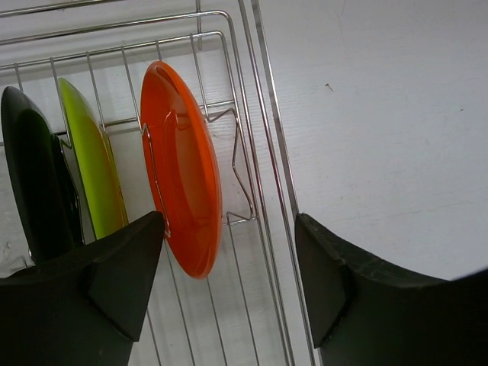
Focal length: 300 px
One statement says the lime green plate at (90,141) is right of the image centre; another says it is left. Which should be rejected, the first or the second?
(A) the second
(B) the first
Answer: B
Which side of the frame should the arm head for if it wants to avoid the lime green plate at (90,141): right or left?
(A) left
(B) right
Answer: B
